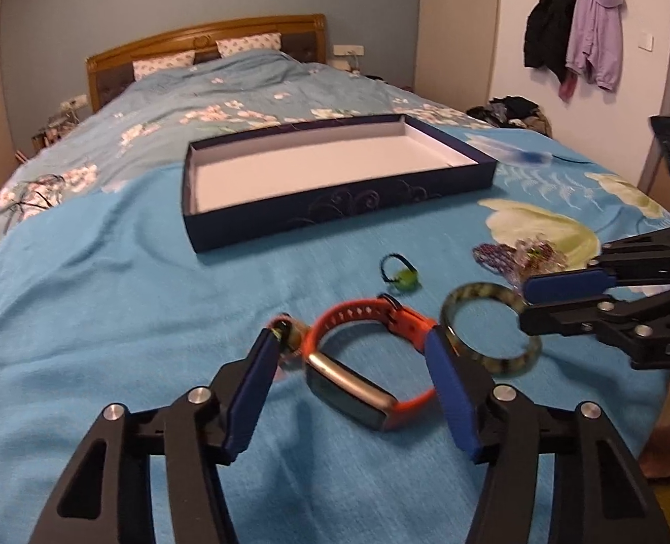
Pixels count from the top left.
d_depth(the box at pixel 338,216, the point at 313,389)	11.1 cm
the blue bedspread at pixel 93,292 depth estimate	17.8 cm
Euclidean distance the box at pixel 338,216 to the blue bedspread at pixel 93,292	20.1 cm
depth of the point at 372,8	181.6 cm
the point at 443,49 depth value	187.7 cm
the point at 240,207 observed depth	20.5 cm
